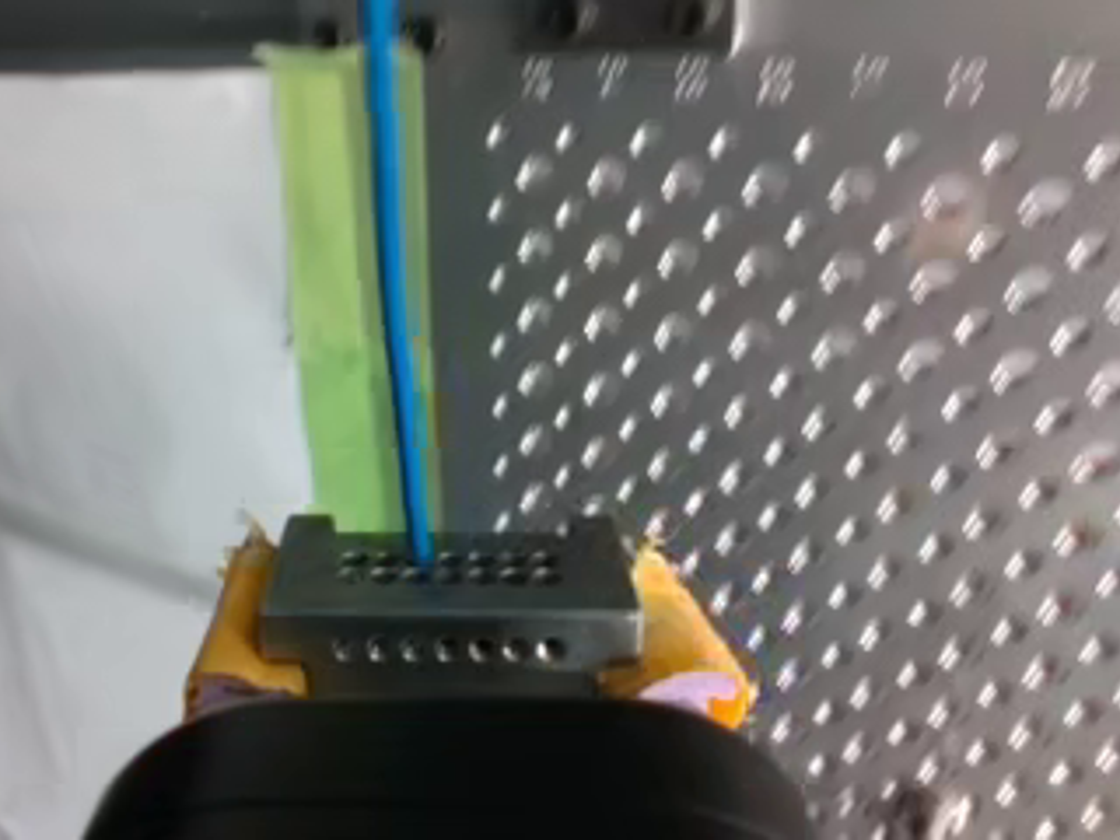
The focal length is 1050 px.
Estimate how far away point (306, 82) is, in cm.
30.5
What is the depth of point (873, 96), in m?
0.237
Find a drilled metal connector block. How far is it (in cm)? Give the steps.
Pixel: (505, 621)
Endpoints: (264, 607), (635, 607)
Size in the image = 635 - 264 = 371 px
Physical size ≈ 3.9 cm
Distance = focal length * physical size / size in the image = 1050 * 3.9 / 371 = 11.0 cm
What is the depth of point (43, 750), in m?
0.553
